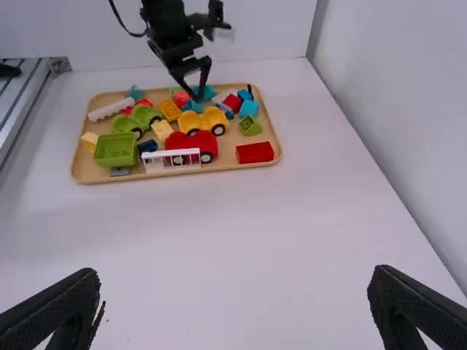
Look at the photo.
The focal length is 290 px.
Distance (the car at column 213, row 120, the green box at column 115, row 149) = 19.0 cm.
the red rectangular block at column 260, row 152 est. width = 3.6 cm.
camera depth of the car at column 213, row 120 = 56.5 cm.
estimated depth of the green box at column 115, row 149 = 50.4 cm.
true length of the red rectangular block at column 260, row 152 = 6.7 cm.
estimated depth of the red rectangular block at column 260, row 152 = 51.7 cm.
